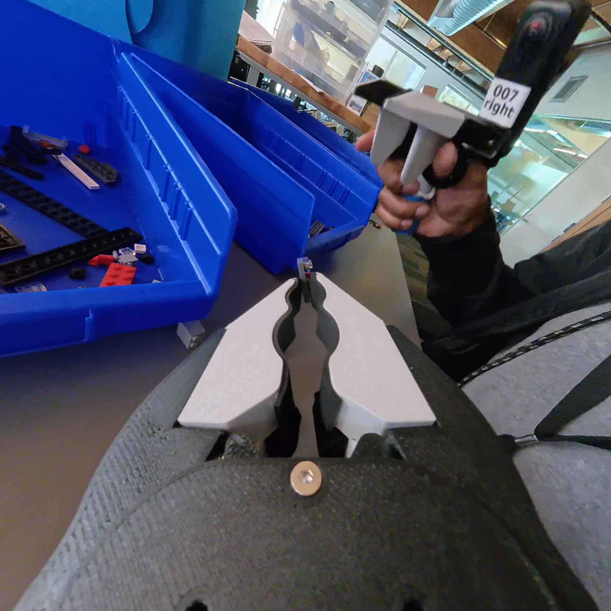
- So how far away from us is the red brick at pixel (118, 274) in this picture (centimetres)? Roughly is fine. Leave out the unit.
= 19
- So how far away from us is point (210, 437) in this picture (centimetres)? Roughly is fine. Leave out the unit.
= 6
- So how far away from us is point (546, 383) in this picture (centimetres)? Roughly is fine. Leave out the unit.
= 21
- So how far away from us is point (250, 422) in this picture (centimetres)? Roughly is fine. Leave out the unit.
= 7
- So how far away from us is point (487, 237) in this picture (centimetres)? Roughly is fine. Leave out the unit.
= 30
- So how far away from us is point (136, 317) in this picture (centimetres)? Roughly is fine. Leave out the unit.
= 14
